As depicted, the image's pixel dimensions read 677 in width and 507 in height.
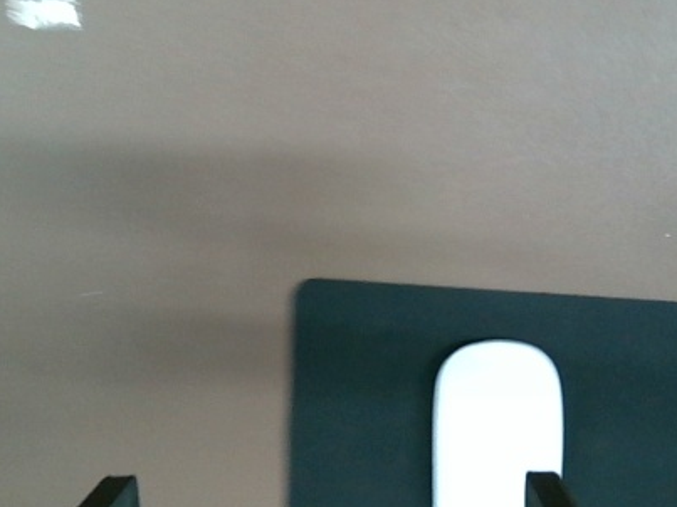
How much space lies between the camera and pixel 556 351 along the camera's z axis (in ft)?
0.99

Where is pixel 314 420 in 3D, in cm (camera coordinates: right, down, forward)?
(-1.1, 8.1, 31.9)

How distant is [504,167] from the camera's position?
0.29 meters

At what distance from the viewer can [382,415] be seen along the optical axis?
31.6 cm

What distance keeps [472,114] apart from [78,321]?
0.683ft

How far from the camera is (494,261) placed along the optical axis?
295 mm

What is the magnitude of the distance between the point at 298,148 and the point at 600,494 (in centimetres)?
22.3

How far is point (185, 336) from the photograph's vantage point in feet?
1.03

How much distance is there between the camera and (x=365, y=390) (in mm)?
314

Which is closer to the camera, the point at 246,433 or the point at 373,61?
the point at 373,61

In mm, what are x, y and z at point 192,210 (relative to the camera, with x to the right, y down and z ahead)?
(-66, -20, 301)

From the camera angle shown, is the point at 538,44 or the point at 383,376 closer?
the point at 538,44

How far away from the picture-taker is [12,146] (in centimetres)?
30.2

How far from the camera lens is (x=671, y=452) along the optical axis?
1.012ft

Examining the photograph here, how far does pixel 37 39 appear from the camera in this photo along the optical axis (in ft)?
0.95

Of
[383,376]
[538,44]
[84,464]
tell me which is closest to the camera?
[538,44]

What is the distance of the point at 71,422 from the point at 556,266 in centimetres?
24.6

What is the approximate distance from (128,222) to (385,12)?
0.15 m

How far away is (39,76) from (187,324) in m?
0.13

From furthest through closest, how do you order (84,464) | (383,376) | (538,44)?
(84,464), (383,376), (538,44)

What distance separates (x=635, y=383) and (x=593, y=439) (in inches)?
1.34

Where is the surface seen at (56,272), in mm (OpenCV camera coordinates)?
(-132, 9, 313)
